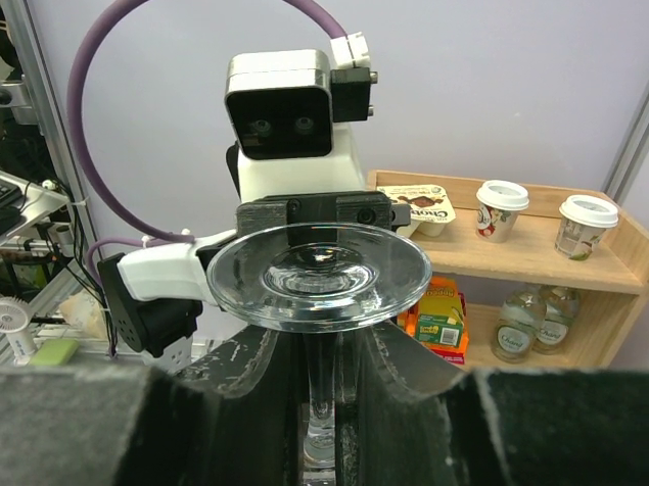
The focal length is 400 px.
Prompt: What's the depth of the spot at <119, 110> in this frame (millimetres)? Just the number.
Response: 716

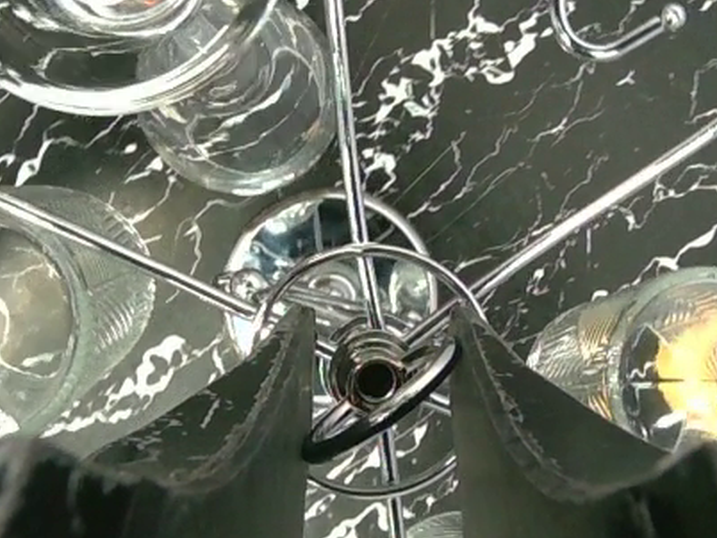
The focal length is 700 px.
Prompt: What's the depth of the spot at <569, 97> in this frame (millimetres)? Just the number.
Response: 505

